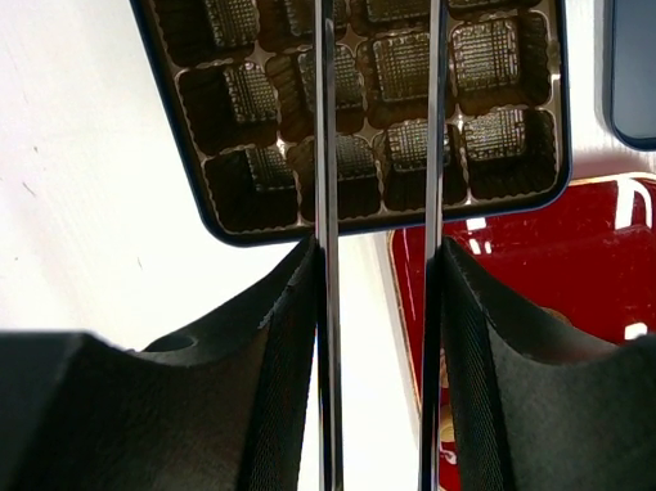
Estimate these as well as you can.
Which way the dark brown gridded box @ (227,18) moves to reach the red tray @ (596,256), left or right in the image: right.
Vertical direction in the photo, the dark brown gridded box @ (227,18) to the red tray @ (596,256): down.
